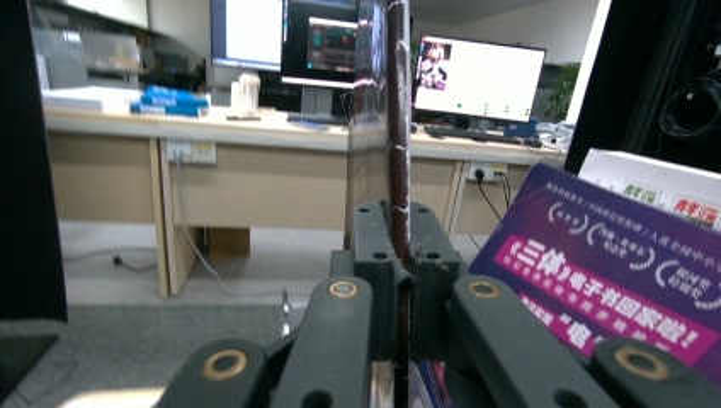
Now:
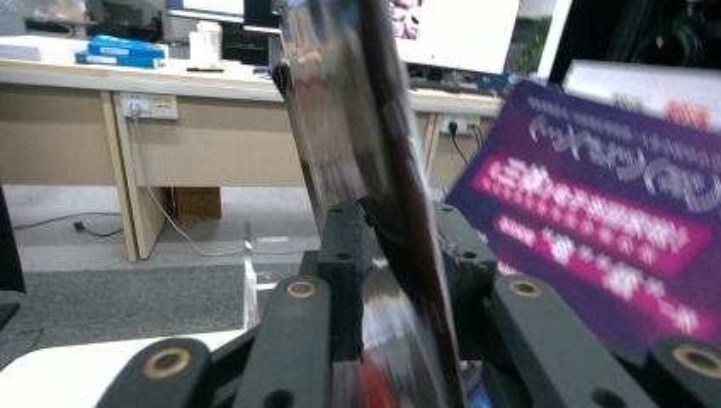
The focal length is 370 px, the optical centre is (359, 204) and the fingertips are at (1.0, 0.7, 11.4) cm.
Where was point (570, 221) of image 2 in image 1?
[585, 305]
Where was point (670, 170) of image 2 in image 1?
[680, 270]
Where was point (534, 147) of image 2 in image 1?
[551, 228]
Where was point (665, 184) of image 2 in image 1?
[674, 281]
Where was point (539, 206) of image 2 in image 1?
[556, 287]
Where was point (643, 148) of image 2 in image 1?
[653, 244]
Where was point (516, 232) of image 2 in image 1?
[534, 310]
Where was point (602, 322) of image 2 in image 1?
out of view
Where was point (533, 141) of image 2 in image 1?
[550, 223]
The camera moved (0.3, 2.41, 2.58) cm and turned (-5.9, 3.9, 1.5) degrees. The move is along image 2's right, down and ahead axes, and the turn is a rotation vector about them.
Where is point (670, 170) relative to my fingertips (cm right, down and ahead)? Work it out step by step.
In image 1: (680, 270)
Lens distortion: small
With the camera's turn undone = (680, 270) rotated by (5.9, -3.9, -1.5) degrees = (636, 221)
Disparity in y = 221 − 170 = 51 px
Pixels from centre = 221 − 204 = 17 px
Depth = (focal length × move down − pixels from centre × move ahead) ÷ disparity = (370 × 2.41 − 17 × 2.58) ÷ 51 = (891.7 − 43.86) ÷ 51 = 847.84 ÷ 51 = 16.6 cm
Right of the camera = (x − centre x) × depth ÷ focal length = (670 − 359) × 16.6 ÷ 370 = 14.0 cm
Down from the camera = (y − centre y) × depth ÷ focal length = (170 − 204) × 16.6 ÷ 370 = -1.5 cm
Offset = (right, down, depth) − fingertips = (14.0, -1.5, 16.6) − (1.0, 0.7, 11.4) = (13.0, -2.2, 5.2) cm
Between the fingers? no
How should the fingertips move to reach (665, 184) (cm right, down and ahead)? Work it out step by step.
In image 1: (674, 281)
Lens distortion: small
With the camera's turn undone = (674, 281) rotated by (5.9, -3.9, -1.5) degrees = (630, 232)
Disparity in y = 232 − 184 = 48 px
Pixels from centre = 232 − 204 = 28 px
Depth = (focal length × move down − pixels from centre × move ahead) ÷ disparity = (370 × 2.41 − 28 × 2.58) ÷ 48 = (891.7 − 72.24) ÷ 48 = 819.46 ÷ 48 = 17.1 cm
Right of the camera ≈ 14.3 cm
Down from the camera ≈ -0.9 cm
Offset = (right, down, depth) − fingertips = (14.3, -0.9, 17.1) − (1.0, 0.7, 11.4) = (13.3, -1.6, 5.7) cm
Between the fingers? no
